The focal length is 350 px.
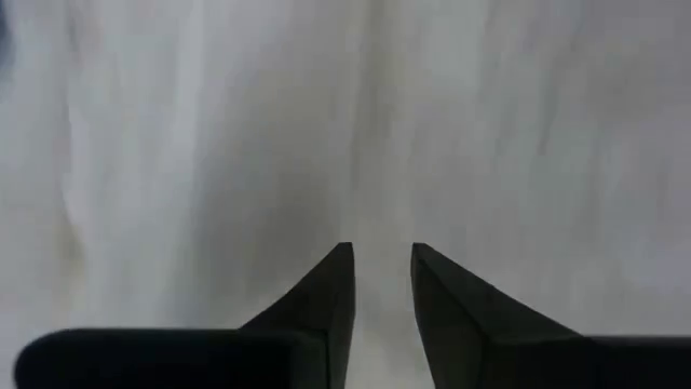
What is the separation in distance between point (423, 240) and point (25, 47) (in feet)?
0.671

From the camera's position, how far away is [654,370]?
1.38 inches

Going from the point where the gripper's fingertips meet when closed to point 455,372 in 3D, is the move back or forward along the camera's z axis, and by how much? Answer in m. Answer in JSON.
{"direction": "back", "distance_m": 0.037}

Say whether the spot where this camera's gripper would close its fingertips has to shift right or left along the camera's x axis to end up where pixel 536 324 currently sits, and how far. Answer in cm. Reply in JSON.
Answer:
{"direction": "right", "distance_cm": 2.1}

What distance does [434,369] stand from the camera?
8.4 cm

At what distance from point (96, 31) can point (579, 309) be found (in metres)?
0.223

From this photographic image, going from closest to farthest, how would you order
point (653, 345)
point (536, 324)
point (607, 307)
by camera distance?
point (653, 345), point (536, 324), point (607, 307)

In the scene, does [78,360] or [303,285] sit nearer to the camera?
[78,360]

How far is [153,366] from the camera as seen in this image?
3.6 centimetres

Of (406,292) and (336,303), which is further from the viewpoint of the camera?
(406,292)

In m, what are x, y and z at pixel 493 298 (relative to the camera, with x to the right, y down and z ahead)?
(0.029, 0.020, 0.069)

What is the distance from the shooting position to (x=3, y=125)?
0.192m

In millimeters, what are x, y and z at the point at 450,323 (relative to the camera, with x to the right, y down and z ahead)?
(22, 27, 73)

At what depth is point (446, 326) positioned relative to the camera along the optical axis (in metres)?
0.075

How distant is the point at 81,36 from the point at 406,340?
0.643 ft

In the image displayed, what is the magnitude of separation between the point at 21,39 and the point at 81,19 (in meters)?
0.042

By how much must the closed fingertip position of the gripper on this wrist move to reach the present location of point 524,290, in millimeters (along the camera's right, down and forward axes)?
(56, 17, 21)

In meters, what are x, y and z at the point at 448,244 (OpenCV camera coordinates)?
(0.039, 0.019, 0.134)

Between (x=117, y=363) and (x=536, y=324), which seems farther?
(x=536, y=324)

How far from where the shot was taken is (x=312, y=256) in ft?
0.506

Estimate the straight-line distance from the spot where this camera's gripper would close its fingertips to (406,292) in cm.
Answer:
4.6

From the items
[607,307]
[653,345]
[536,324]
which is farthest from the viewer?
[607,307]

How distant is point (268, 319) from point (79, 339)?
0.030 metres

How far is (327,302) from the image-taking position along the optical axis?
0.068m

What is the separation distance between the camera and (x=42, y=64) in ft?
0.544

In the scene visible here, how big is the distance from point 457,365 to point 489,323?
0.64 inches

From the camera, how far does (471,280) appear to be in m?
0.077
